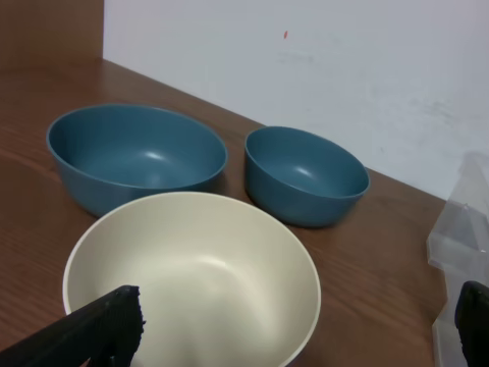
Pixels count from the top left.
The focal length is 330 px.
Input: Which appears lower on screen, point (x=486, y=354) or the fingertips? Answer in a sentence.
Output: In the photo, point (x=486, y=354) appears lower than the fingertips.
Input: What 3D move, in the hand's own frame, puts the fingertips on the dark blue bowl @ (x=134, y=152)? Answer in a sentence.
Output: Go 7.6 inches left, 2.8 inches down and 12.1 inches forward.
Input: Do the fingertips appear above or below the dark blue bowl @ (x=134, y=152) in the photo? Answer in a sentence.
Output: In the photo, the fingertips are below the dark blue bowl @ (x=134, y=152).
